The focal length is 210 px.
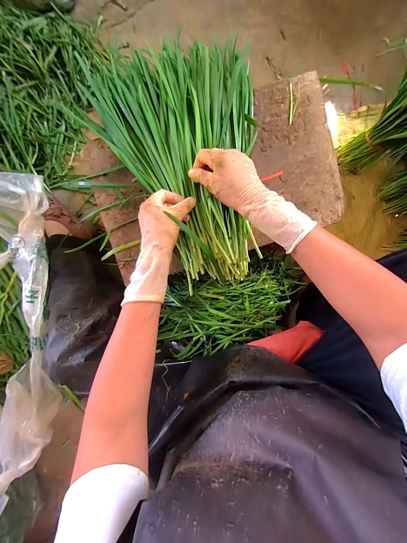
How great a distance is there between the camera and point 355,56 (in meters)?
0.72

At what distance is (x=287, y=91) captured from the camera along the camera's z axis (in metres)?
0.41

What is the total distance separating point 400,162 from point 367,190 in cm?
14.5

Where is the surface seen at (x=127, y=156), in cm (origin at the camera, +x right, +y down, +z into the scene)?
(-13.6, -20.5, 38.0)

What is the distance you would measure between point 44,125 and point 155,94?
547 mm

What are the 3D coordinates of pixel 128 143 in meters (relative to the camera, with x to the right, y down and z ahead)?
(-0.135, -0.232, 0.384)

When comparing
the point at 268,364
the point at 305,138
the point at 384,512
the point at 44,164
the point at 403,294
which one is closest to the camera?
the point at 384,512

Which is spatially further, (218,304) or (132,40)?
(132,40)

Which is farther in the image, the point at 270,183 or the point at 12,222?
the point at 12,222

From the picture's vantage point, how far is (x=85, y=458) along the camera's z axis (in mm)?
238

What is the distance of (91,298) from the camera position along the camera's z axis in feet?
1.69

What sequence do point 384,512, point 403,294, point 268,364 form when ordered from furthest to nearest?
point 268,364, point 403,294, point 384,512

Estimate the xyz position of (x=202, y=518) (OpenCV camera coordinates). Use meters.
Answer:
(-0.001, 0.180, 0.155)

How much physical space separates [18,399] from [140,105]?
60.8cm

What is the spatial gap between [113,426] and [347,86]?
112.0 cm

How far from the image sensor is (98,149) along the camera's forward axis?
419 mm

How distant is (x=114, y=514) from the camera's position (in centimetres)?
18.8

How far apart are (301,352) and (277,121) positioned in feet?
1.55

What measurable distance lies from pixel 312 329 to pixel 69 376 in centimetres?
49.2

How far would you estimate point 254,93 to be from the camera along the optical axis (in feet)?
1.35

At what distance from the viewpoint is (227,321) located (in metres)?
0.52

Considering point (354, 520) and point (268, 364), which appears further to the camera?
point (268, 364)

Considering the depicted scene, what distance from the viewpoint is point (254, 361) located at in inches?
14.91
